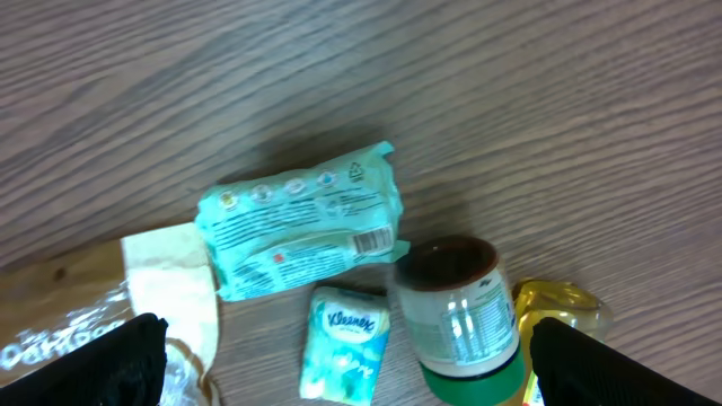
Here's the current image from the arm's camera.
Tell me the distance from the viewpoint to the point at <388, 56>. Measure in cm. 22.2 centimetres
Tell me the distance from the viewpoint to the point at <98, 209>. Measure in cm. 23.0 centimetres
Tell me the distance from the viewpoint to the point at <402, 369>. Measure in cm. 27.9 centimetres
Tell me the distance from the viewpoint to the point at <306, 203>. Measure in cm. 21.6 centimetres
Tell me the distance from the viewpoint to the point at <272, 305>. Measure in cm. 25.7 centimetres
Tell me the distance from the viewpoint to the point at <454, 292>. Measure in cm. 19.4 centimetres
